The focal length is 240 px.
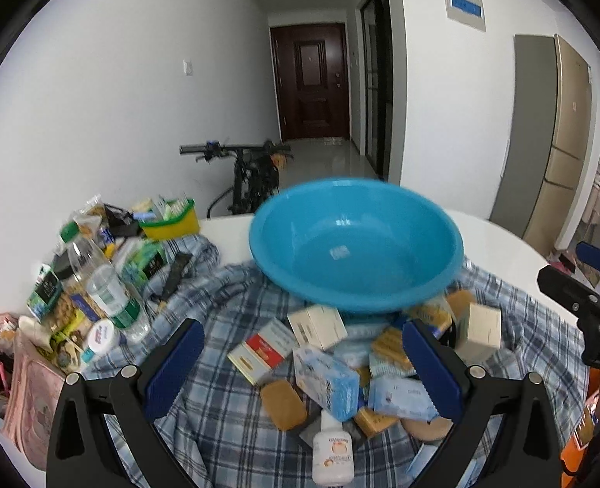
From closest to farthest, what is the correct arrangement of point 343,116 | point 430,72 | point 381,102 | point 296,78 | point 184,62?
point 184,62 → point 430,72 → point 381,102 → point 296,78 → point 343,116

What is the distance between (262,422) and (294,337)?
0.123 m

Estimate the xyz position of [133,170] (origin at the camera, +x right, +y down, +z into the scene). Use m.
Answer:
(-0.632, -0.282, 0.713)

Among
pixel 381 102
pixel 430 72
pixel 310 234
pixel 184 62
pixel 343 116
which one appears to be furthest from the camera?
pixel 343 116

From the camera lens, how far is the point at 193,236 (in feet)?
1.607

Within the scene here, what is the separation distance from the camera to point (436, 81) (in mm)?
1076

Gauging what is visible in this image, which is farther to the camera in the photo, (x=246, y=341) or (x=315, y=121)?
(x=315, y=121)

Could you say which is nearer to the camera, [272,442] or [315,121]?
[272,442]

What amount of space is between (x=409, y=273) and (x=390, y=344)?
0.662 ft

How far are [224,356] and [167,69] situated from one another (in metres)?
1.238

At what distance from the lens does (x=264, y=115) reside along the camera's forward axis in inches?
107.80

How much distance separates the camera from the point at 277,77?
3.289 metres

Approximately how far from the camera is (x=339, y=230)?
505 mm

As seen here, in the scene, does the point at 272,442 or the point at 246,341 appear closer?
the point at 272,442

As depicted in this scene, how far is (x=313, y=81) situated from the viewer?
10.856ft

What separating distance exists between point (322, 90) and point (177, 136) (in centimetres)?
329.7

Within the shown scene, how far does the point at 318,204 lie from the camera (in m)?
0.493

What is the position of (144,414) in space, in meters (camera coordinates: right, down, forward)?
(-0.044, 0.047, 0.043)

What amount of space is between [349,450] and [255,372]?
14.8 cm

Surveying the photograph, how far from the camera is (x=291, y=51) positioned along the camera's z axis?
116.80 inches

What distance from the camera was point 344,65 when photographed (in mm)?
3059

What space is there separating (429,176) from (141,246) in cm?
175.7

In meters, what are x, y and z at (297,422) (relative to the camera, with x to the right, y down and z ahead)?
(-0.004, 0.200, 0.214)
